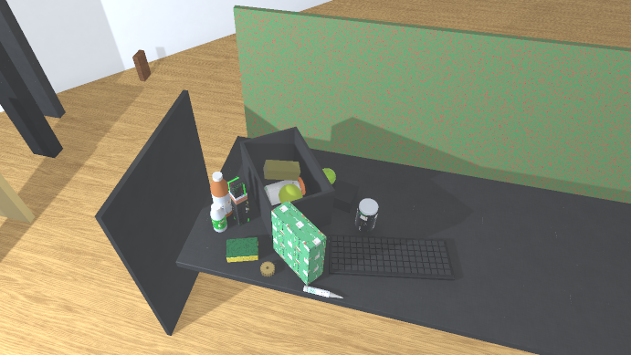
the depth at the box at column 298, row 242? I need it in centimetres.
around 106 centimetres
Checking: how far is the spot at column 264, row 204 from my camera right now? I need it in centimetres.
around 121 centimetres
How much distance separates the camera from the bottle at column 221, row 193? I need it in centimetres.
around 123 centimetres
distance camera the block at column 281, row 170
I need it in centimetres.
around 129 centimetres
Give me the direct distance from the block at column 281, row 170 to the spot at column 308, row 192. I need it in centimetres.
around 15 centimetres
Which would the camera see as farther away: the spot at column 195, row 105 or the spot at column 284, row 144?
the spot at column 195, row 105
